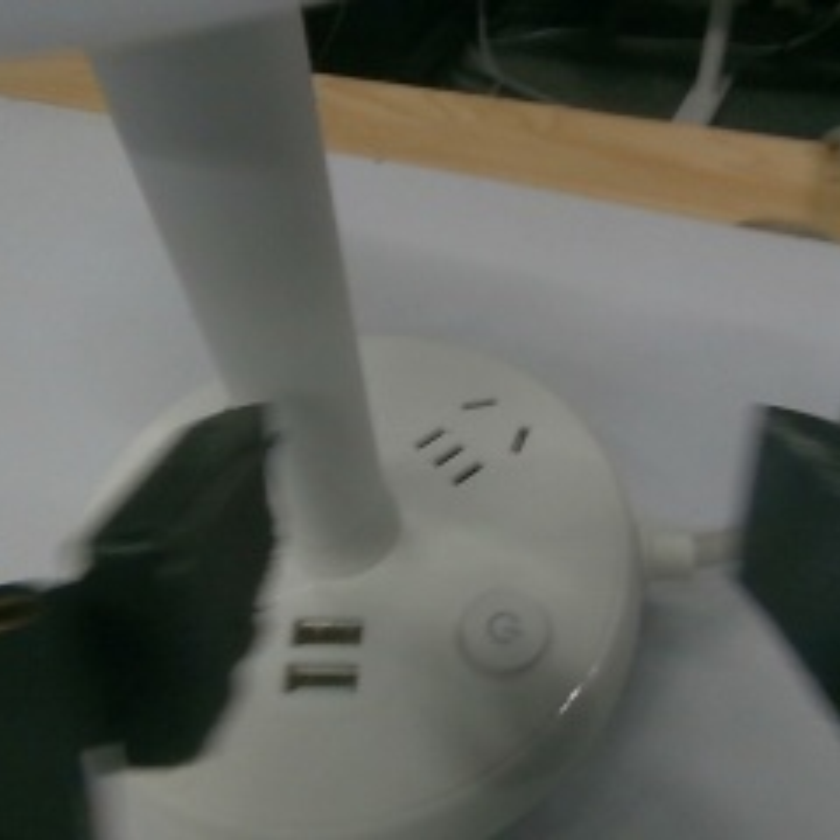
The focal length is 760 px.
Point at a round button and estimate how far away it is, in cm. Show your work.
Position in the image: (502, 621)
Edge pixels: (464, 624), (546, 640)
Span in the image = sqrt((546 - 464)^2 + (640 - 624)^2) = 84 px
True span: about 1.5 cm
Distance from the camera = focal length * true span / span in the image = 760 * 1.5 / 84 = 13.6 cm
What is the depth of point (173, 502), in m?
0.071
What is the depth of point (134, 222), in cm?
28.6
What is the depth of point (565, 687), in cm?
13.0
